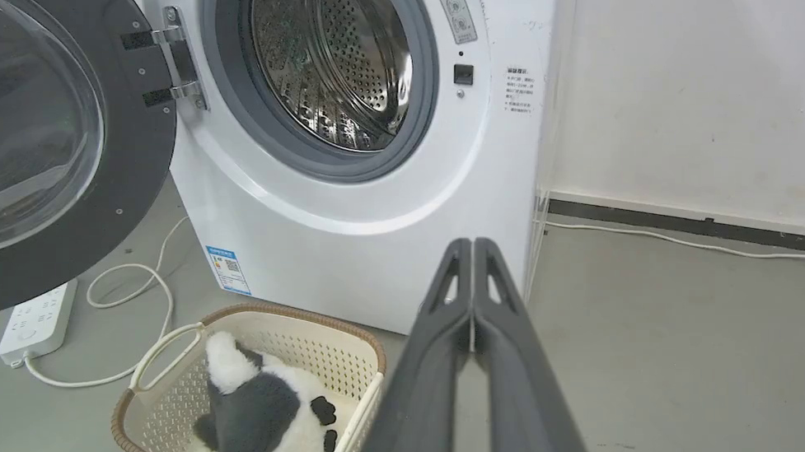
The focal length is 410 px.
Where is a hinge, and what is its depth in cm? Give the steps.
Pixel: (170, 38)
Edge pixels: (162, 11), (188, 99)
Apparent size = √((188 − 162)² + (99 − 11)²) = 92 px
Real size ≈ 11.8 cm
Depth = focal length × real size ÷ apparent size = 410 × 11.8 ÷ 92 = 52.6 cm
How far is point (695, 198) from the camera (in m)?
0.99
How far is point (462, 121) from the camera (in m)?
0.49
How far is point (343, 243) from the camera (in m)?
0.64
